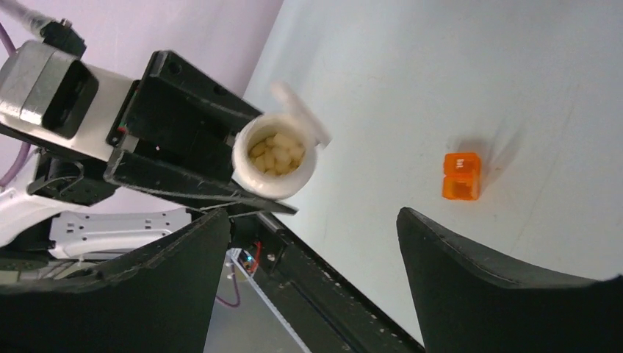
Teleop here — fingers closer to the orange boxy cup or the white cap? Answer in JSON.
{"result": "white cap"}
